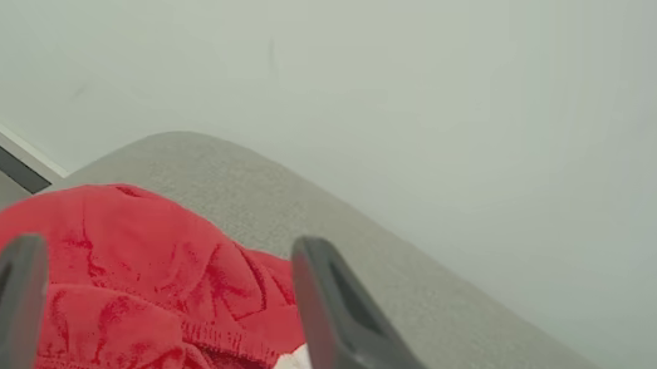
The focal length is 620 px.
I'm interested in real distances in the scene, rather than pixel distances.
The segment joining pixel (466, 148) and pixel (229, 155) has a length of 258 mm.
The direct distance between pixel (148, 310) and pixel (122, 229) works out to 56 mm.
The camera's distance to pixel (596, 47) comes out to 585 mm.
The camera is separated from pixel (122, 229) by 262 mm.
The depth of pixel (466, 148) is 636 mm.
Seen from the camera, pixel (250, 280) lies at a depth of 287 mm.
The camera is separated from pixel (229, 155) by 475 mm.
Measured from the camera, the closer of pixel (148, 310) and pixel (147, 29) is pixel (148, 310).
